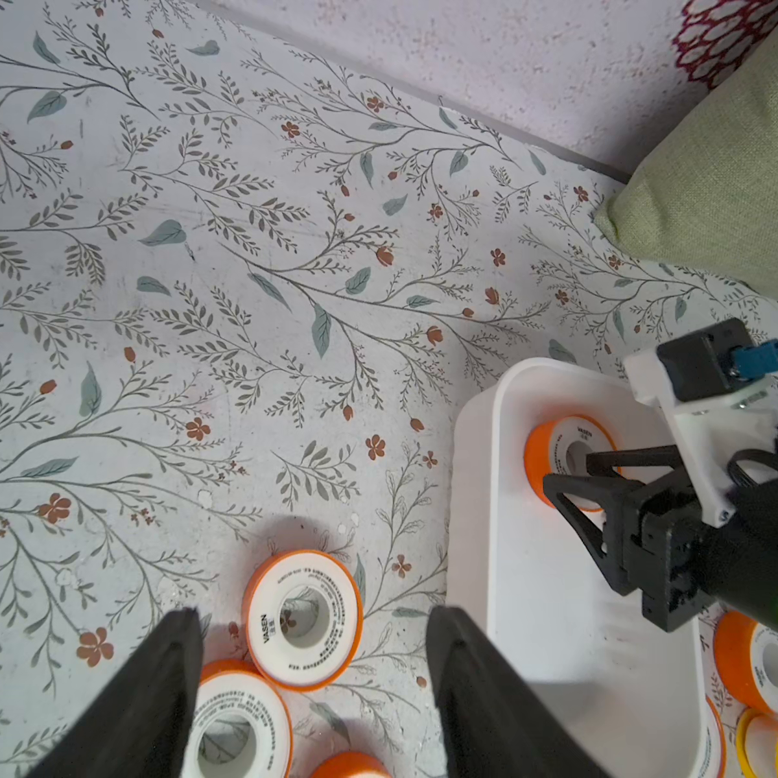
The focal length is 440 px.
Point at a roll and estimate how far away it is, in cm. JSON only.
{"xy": [301, 598], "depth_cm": 26.8}
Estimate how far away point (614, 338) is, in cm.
40.9
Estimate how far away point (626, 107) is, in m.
0.449
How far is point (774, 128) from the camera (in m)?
0.333
